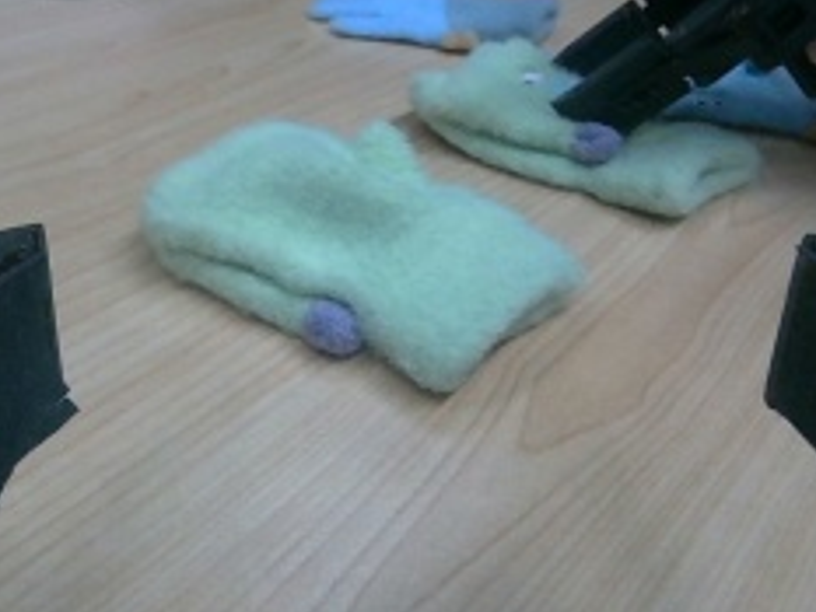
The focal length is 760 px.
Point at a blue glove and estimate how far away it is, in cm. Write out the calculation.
Position in the image: (443, 15)
Endpoints: (318, 0), (551, 30)
Size in pixels = √((551 - 318)² + (30 - 0)²) = 235 px
True size ≈ 12.6 cm
Depth = focal length × true size / size in pixels = 760 × 12.6 / 235 = 40.7 cm
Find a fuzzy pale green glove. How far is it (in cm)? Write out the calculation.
Position in the image: (383, 260)
Endpoints: (192, 154), (529, 326)
Size in pixels = √((529 - 192)² + (326 - 154)²) = 378 px
True size ≈ 10.7 cm
Depth = focal length × true size / size in pixels = 760 × 10.7 / 378 = 21.5 cm
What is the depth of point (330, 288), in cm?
19.1
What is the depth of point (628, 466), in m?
0.164
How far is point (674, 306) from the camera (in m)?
0.211
